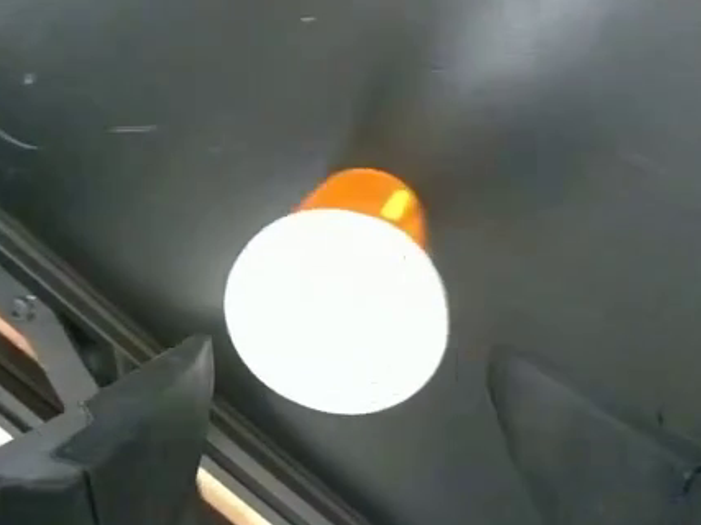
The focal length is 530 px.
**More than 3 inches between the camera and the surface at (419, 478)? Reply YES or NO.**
YES

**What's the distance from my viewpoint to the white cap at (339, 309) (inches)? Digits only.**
4.6

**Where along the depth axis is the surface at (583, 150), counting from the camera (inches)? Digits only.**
6.5

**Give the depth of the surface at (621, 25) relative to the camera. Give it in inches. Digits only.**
5.9

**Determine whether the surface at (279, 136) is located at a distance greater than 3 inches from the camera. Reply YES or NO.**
YES

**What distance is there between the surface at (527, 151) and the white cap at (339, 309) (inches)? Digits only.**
3.4

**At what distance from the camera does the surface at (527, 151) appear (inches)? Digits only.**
6.5

